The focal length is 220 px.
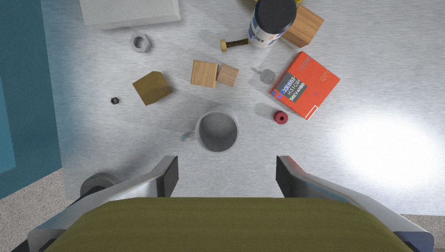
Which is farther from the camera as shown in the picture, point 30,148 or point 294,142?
point 30,148

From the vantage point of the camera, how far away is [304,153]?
0.453 meters

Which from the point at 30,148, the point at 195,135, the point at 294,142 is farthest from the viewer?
the point at 30,148

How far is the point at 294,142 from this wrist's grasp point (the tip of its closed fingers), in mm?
327

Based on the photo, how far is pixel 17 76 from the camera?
54.1 centimetres

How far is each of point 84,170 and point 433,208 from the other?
74.0cm

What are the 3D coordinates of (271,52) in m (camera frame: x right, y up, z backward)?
(0.093, 0.137, -0.416)

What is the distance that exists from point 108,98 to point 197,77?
0.641 ft

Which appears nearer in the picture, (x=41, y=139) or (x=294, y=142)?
(x=294, y=142)

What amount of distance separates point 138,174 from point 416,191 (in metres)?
0.582

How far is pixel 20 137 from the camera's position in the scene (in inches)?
21.69

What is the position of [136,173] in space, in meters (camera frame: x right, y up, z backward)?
(-0.184, -0.103, -0.476)

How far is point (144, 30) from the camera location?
0.417 m

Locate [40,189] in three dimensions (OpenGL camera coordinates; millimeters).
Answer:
(-1068, -371, -1310)

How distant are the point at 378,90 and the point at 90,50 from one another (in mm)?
555

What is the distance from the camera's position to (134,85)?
394mm

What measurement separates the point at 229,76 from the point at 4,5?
1.793 feet

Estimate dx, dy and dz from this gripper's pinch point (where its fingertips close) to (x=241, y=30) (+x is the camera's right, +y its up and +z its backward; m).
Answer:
(0.032, 0.205, -0.255)

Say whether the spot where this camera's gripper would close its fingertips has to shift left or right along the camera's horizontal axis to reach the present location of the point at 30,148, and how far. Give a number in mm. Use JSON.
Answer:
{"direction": "left", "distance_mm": 503}

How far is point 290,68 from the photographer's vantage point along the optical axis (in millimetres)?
396

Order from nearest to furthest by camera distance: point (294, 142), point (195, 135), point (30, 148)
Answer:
point (195, 135)
point (294, 142)
point (30, 148)

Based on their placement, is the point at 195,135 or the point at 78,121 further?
the point at 78,121

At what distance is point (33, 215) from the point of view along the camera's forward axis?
134.8 centimetres

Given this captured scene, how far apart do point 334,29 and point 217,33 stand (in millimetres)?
211

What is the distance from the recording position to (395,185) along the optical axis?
45.9 centimetres

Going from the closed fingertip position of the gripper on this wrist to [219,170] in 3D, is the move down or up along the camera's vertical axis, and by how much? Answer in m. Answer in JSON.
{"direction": "down", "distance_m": 0.065}

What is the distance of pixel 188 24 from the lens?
41.2 cm
